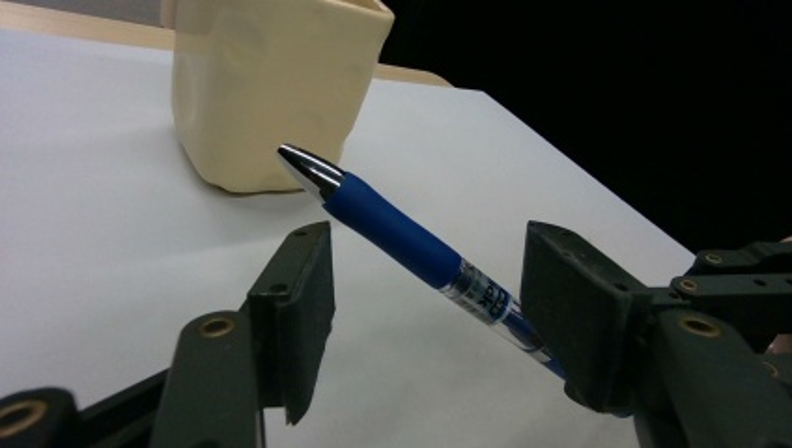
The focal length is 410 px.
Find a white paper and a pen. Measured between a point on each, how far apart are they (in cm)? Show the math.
White paper: pixel (139, 249), depth: about 17.8 cm
Pen: pixel (353, 202), depth: about 10.2 cm
Offset across the image: about 10.4 cm
Depth offset = 17.8 - 10.2 = 7.6 cm
Distance = sqrt(offset across the image^2 + depth offset^2) = sqrt(10.4^2 + 7.6^2) = 12.9 cm
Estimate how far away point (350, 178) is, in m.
0.104
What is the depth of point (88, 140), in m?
0.214
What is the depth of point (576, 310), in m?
0.084
